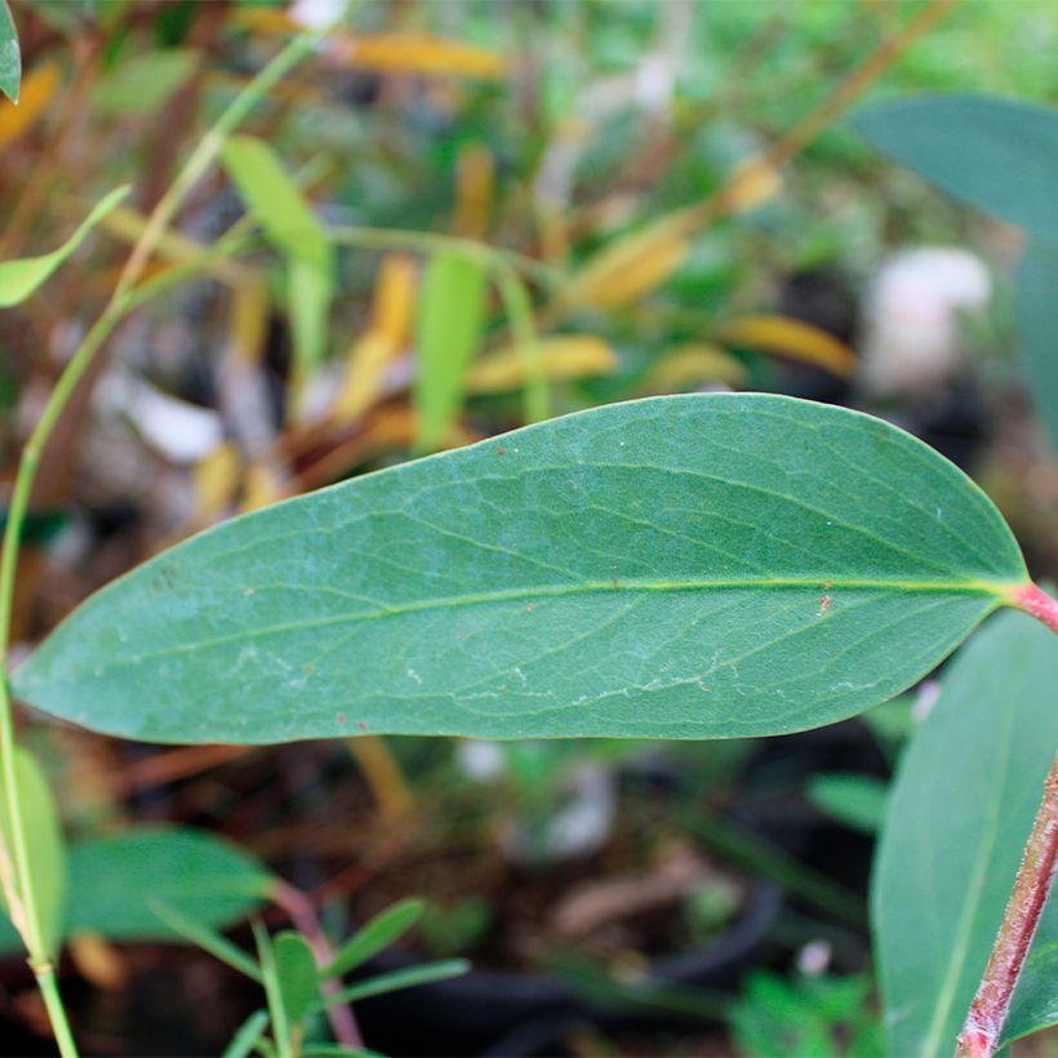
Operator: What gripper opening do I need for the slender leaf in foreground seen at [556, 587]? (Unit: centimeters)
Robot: 3.0
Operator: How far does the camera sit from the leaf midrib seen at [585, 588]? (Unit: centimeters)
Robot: 17.0
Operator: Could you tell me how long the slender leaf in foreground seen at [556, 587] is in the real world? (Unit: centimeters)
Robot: 9.7
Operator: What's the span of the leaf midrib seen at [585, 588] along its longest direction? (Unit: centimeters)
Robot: 8.9
